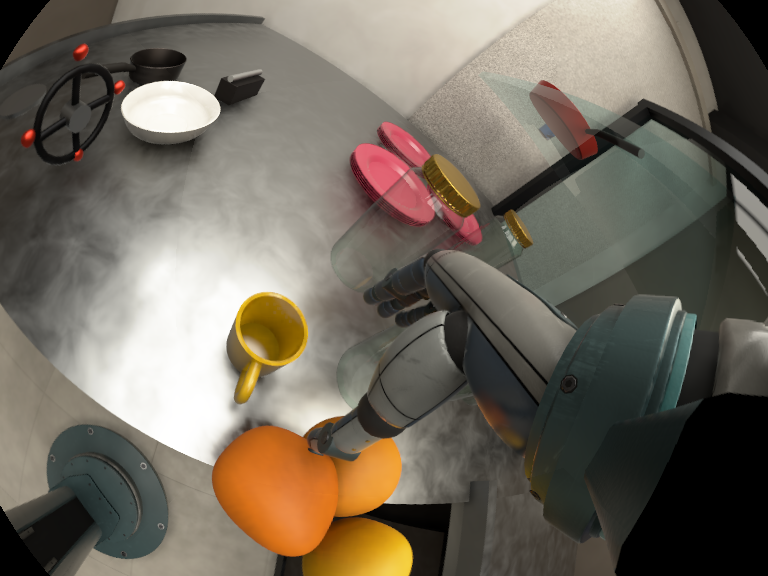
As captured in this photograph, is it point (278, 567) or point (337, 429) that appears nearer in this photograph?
point (337, 429)

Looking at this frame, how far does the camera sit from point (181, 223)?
262 mm

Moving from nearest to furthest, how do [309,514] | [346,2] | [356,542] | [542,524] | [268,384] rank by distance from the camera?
[309,514] < [356,542] < [268,384] < [542,524] < [346,2]

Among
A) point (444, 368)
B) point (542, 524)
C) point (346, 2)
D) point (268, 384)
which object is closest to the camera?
point (444, 368)

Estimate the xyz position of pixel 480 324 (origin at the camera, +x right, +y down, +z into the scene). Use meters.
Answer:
(0.028, 0.010, 0.073)

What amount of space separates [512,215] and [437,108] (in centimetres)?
101.5

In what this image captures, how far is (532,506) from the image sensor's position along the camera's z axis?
44.9 centimetres

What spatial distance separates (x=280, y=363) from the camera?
209mm

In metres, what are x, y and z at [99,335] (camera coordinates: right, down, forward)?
(-0.279, 0.047, 0.150)

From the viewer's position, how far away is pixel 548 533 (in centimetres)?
43.9

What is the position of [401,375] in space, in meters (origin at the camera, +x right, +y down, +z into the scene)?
(0.006, 0.029, 0.084)

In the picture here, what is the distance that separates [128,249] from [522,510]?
0.882m

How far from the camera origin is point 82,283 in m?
0.148

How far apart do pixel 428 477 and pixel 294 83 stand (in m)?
1.043

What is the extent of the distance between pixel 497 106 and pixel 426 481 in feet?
4.996

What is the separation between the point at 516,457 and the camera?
0.495 metres

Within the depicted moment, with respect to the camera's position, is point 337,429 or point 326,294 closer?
point 337,429

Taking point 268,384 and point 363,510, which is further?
point 268,384

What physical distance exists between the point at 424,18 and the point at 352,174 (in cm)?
108.8

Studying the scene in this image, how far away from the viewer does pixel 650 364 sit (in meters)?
0.027

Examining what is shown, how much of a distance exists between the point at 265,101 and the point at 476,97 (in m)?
1.071

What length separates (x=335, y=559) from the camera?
0.356 ft

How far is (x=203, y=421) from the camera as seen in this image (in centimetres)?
19.5
